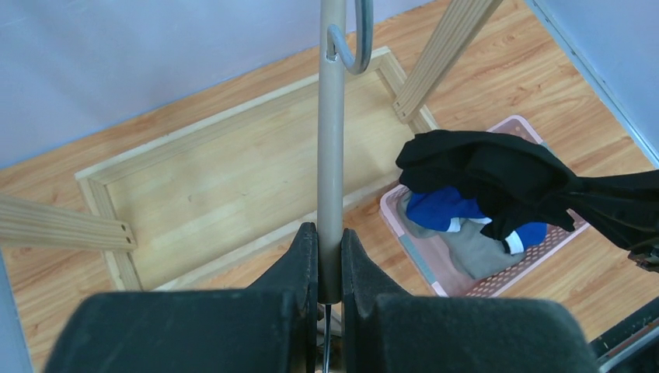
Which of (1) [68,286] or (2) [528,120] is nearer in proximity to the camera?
(1) [68,286]

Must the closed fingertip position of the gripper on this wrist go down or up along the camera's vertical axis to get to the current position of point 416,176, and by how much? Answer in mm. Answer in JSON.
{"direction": "up", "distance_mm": 35}

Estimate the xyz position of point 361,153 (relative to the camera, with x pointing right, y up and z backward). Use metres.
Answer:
(0.048, 0.066, -0.609)

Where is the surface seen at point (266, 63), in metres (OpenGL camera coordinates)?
(-0.135, 0.246, -0.650)

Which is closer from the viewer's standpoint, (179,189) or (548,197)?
(548,197)

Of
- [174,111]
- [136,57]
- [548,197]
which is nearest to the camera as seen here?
[548,197]

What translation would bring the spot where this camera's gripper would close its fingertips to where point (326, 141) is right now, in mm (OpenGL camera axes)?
(-3, 36, 25)

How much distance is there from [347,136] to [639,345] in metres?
0.598

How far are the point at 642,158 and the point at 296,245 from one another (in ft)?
2.693

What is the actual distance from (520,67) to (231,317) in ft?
2.653

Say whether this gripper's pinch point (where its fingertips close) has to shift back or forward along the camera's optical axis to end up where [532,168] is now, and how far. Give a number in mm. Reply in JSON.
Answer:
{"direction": "forward", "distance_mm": 145}

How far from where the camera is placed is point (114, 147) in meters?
0.587

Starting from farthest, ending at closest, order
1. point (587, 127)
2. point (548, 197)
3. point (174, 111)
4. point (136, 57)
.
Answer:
point (587, 127) > point (174, 111) > point (136, 57) > point (548, 197)

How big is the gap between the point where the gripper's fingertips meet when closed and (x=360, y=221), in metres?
0.434

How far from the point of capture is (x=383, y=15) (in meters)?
0.687

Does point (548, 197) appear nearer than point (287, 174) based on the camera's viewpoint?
Yes

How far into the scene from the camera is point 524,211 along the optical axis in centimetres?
35.4

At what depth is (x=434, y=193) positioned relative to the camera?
1.732ft

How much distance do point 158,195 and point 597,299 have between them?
2.517ft

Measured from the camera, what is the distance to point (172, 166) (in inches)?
22.76

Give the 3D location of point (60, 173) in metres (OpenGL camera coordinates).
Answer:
(-0.472, 0.028, -0.568)

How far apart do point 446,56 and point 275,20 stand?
30.1 centimetres

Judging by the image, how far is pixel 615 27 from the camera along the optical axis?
68.7cm

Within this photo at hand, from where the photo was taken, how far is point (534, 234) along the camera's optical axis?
1.639 feet

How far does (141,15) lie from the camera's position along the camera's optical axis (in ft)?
1.452

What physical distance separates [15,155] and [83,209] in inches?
5.67

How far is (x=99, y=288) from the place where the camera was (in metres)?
0.522
